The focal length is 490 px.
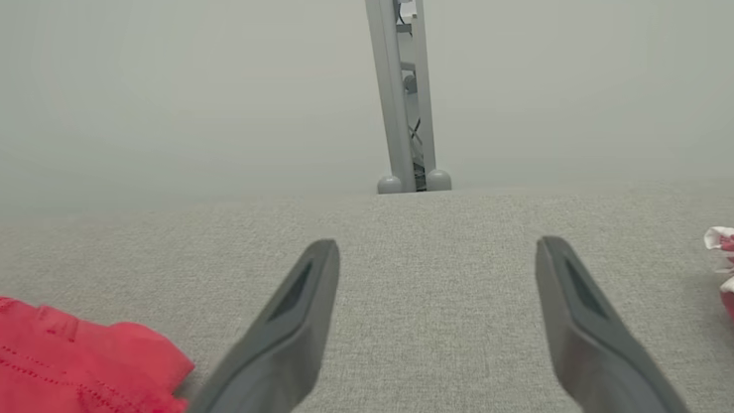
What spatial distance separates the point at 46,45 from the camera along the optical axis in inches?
28.74

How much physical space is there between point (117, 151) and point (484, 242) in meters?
0.650

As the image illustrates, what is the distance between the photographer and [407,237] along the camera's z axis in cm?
38.6

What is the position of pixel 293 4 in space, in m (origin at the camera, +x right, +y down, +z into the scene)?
(-0.096, -0.266, 0.665)

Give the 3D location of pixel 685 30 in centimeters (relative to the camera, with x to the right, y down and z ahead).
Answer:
(42.6, -23.8, 60.7)

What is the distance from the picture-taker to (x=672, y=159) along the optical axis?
2.296 ft

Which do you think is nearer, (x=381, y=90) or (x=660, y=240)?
(x=660, y=240)

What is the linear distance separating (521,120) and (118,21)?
572 mm

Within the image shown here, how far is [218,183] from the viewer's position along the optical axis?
0.814 m

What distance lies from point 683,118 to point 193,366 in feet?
2.337

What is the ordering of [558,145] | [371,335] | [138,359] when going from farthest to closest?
[558,145], [371,335], [138,359]

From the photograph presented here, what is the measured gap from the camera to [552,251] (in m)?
0.094

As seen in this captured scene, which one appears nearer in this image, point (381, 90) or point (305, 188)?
point (381, 90)

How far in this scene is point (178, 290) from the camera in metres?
0.365

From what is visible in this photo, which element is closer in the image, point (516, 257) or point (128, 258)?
point (516, 257)

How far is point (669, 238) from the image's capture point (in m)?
0.335

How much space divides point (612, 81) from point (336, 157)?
0.420m

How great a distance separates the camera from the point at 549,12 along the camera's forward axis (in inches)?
24.62

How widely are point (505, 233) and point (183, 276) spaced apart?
24.3 cm

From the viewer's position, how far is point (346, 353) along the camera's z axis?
0.283 metres

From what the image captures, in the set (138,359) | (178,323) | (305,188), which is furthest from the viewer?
(305,188)

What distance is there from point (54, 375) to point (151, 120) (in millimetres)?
638

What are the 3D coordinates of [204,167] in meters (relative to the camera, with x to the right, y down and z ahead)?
(-0.249, -0.060, 0.801)
